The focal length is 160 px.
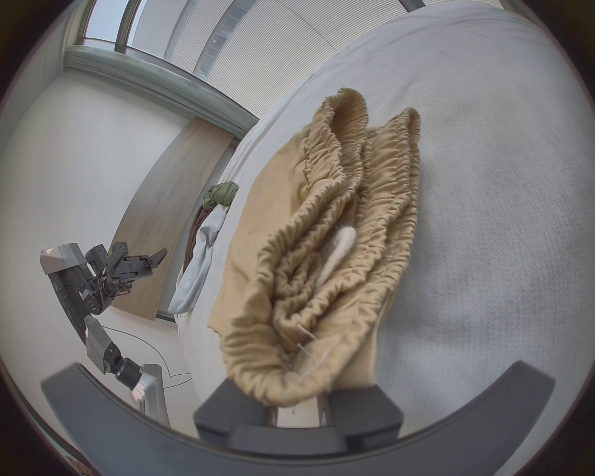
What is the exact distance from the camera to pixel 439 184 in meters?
0.074

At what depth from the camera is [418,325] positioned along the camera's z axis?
0.062 metres

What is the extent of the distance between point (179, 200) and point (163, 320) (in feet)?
2.570

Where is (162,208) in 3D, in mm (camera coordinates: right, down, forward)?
(-838, -188, 818)

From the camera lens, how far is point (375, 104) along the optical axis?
14.1 cm

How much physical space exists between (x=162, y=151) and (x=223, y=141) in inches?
19.63

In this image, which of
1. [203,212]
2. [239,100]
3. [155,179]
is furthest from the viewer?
[239,100]

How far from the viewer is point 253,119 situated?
1.079m

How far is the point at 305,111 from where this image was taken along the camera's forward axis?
316mm

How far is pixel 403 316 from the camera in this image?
70 millimetres

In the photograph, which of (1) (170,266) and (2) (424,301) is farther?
(1) (170,266)

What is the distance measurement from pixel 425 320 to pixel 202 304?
431 mm

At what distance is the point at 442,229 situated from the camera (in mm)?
68

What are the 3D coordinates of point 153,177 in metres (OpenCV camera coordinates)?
(-0.937, -0.398, 0.791)

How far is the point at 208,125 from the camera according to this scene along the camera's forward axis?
1076 mm

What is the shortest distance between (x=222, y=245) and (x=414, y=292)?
1.306 feet

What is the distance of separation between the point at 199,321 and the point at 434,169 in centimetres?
47.2

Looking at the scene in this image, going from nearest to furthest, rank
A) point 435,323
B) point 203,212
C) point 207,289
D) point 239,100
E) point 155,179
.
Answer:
point 435,323 → point 207,289 → point 203,212 → point 155,179 → point 239,100

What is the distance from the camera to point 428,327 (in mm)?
58

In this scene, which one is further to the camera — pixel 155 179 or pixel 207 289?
pixel 155 179

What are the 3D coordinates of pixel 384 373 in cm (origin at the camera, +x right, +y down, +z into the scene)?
(4.7, 7.1, 6.3)

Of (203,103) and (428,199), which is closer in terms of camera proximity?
(428,199)

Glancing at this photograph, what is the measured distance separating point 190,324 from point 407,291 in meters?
0.532
